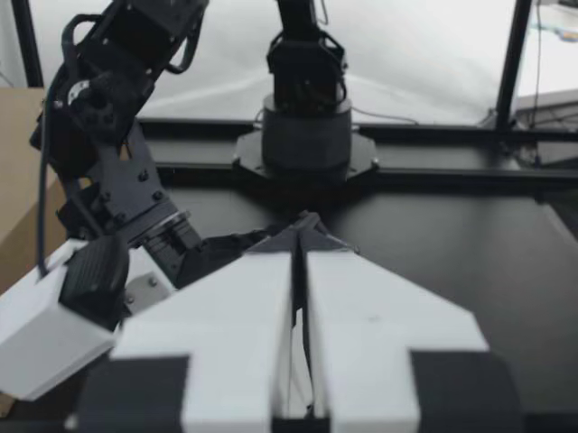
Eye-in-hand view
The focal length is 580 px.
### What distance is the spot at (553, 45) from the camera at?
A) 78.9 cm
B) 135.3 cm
B)

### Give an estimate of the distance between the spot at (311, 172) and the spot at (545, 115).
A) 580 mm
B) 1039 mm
A)

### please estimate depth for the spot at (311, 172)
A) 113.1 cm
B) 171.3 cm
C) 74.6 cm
C)

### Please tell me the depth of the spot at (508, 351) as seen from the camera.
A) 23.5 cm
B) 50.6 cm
B)

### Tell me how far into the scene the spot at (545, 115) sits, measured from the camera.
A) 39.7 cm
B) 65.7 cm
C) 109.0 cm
C)

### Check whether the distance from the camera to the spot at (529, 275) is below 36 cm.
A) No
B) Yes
A)

